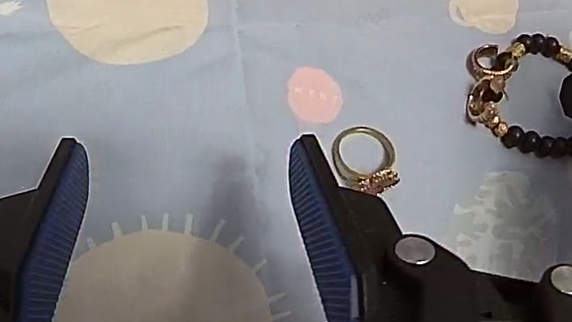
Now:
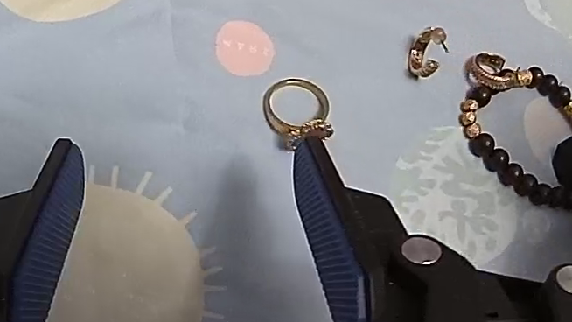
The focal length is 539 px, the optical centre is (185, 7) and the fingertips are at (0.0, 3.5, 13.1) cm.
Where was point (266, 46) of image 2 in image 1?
[334, 93]
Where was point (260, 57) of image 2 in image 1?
[329, 104]
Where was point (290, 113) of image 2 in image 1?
[358, 161]
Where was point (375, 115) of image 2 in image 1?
[437, 163]
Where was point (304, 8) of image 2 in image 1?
[370, 54]
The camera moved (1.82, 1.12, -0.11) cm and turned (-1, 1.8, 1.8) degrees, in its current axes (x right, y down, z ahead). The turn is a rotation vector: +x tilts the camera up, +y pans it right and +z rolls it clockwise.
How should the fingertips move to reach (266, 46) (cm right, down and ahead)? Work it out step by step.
Same point in image 1: (334, 93)
Lens distortion: too large to triangulate
Estimated depth ≈ 17.4 cm
Right of the camera = (x - centre x) · depth / focal length = (266 - 185) · 17.4 / 539 = 2.6 cm
Down from the camera = (y - centre y) · depth / focal length = (46 - 7) · 17.4 / 539 = 1.3 cm
From the fingertips = (right, down, depth) - fingertips = (2.6, 1.3, 17.4) - (0.0, 3.5, 13.1) = (2.6, -2.2, 4.3) cm
Would the fingertips close on that exact spot? no
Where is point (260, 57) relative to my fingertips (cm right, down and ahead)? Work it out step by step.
Same point in image 1: (329, 104)
Lens distortion: too large to triangulate
Estimated depth ≈ 17.2 cm
Right of the camera = (x - centre x) · depth / focal length = (260 - 185) · 17.2 / 539 = 2.4 cm
Down from the camera = (y - centre y) · depth / focal length = (57 - 7) · 17.2 / 539 = 1.6 cm
From the fingertips = (right, down, depth) - fingertips = (2.4, 1.6, 17.2) - (0.0, 3.5, 13.1) = (2.4, -1.9, 4.1) cm
Would the fingertips close on that exact spot? no
